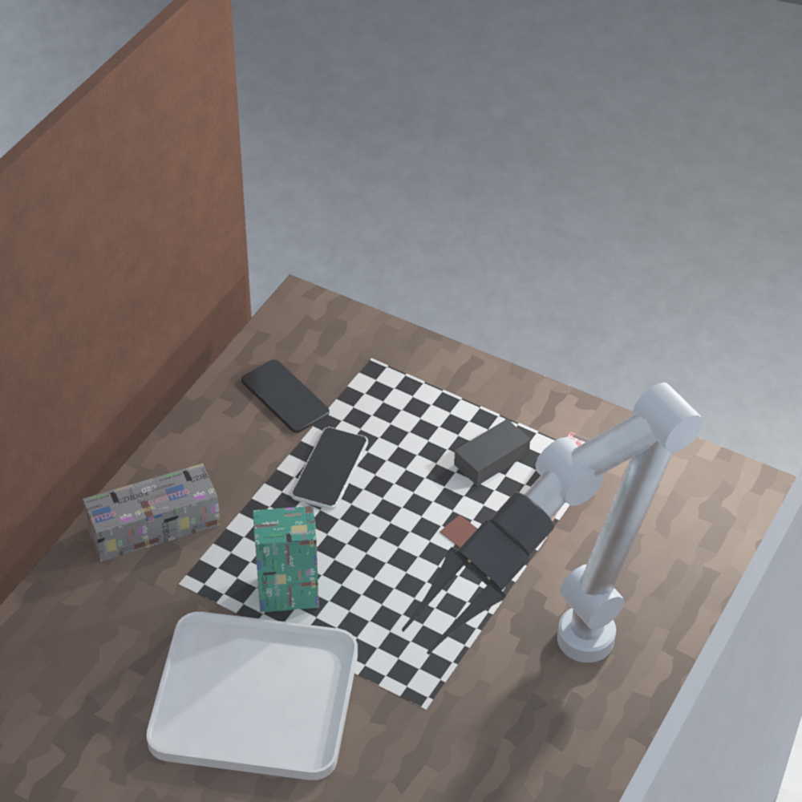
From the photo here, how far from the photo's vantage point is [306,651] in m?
2.742

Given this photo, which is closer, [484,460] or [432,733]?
[432,733]

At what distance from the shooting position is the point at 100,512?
283.0 centimetres

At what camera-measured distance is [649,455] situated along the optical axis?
8.198ft

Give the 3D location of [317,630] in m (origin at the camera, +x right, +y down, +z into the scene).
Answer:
(-0.122, 0.334, 2.754)

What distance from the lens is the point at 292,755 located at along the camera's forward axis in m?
2.622

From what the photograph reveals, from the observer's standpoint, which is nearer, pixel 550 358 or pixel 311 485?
pixel 311 485

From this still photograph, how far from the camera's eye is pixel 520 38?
516.8 centimetres

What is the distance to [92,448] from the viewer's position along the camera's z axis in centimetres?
308.1

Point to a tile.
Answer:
[459,531]

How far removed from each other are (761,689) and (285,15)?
3.112 metres

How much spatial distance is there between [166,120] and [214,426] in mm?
496

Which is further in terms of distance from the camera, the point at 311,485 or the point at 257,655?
the point at 311,485

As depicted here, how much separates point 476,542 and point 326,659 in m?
0.365

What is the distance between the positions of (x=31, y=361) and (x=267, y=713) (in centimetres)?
63.0

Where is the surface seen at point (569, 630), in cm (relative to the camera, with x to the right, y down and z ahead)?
(24.4, 33.2, 273.5)

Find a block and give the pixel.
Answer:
[492,451]

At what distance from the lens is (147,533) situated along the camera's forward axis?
2850mm

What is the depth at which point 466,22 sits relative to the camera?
17.119 ft
